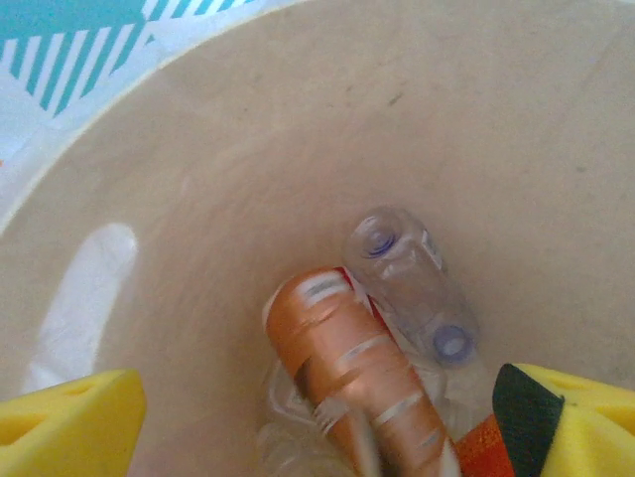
TCP lateral offset to the bin seen at (481, 114):
Right 0.077 m.
distance camera to the bin seen at (481, 114):
0.181 m.
wrist frame vert delta from the gripper axis to the bin seen at (481, 114):
Up 0.045 m.
